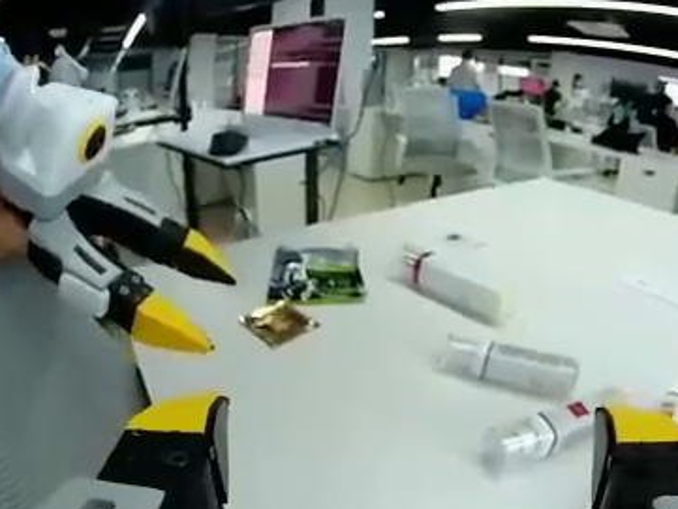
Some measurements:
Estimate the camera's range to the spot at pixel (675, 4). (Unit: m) 2.547 m
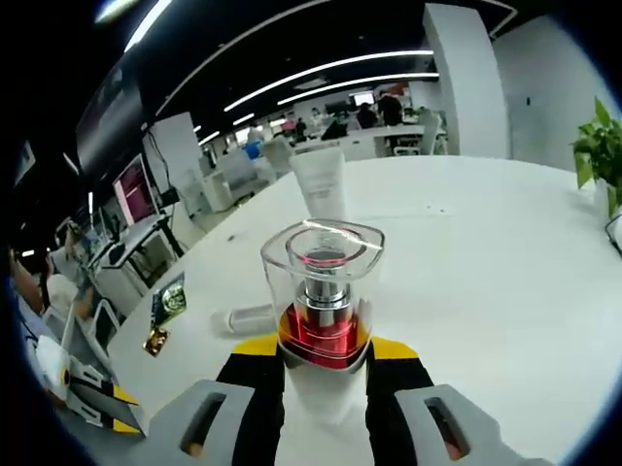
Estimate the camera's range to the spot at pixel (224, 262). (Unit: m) 0.439 m
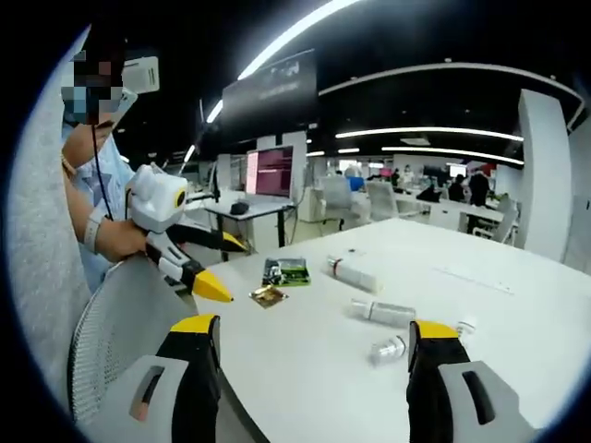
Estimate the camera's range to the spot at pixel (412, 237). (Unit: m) 0.774 m
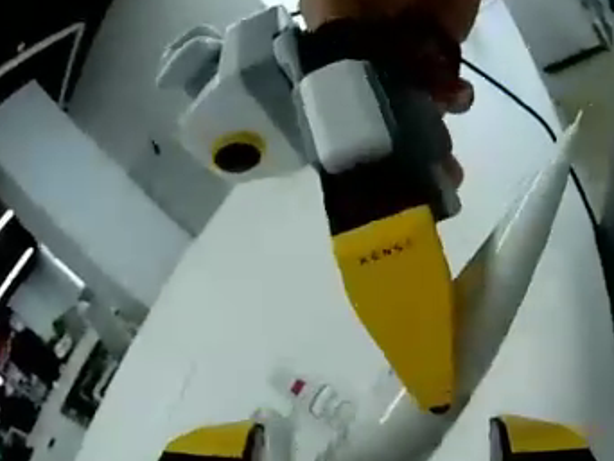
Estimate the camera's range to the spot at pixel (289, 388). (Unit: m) 0.311 m
